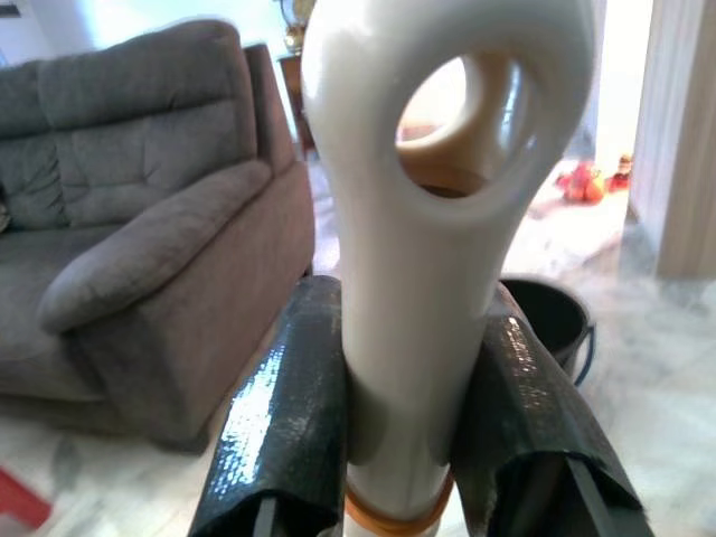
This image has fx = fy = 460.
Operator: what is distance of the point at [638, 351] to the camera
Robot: 112.7 cm.
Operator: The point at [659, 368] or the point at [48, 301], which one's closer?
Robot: The point at [48, 301].
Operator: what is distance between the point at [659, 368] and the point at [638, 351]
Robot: 6.6 cm.
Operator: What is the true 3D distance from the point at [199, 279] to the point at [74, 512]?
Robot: 61.7 cm.
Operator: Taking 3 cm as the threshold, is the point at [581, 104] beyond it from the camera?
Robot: Yes.
